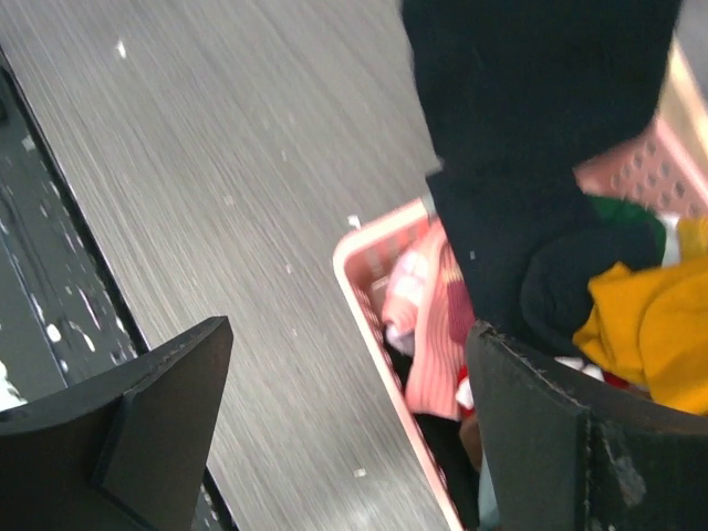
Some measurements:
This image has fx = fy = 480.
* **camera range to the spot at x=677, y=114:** 0.323 metres.
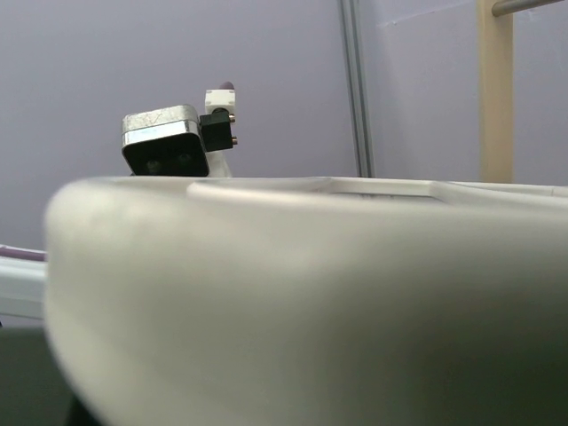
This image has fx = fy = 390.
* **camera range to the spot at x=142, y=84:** 0.679 metres.
